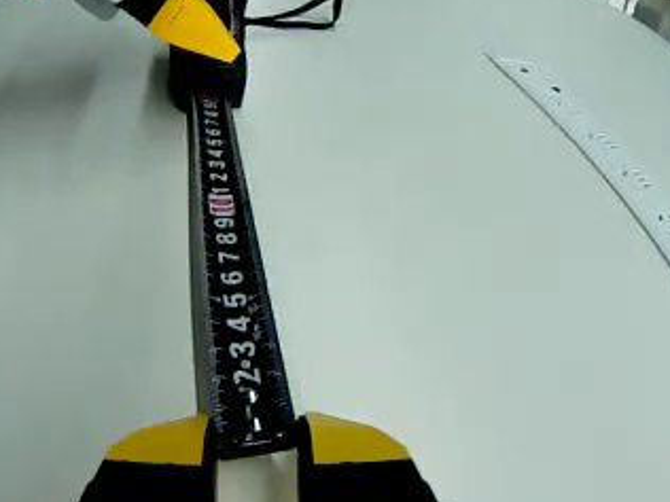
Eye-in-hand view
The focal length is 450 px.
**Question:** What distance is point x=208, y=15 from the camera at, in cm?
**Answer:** 20.7cm

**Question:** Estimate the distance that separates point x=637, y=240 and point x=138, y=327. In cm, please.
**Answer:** 26.4cm

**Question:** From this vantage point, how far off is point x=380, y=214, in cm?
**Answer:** 20.9cm

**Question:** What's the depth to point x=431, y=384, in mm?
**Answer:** 156mm

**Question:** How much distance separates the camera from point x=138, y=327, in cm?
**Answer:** 15.3cm

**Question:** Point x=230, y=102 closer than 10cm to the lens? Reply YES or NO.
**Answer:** NO

